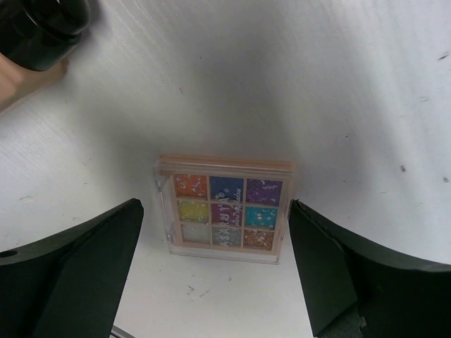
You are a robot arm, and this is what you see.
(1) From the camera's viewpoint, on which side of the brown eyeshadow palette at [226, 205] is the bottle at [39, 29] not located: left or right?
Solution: Right
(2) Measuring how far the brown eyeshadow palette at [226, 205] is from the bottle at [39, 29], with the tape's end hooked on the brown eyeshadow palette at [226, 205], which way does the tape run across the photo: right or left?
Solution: Left
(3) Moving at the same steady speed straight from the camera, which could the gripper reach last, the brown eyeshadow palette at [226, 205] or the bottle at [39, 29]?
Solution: The brown eyeshadow palette
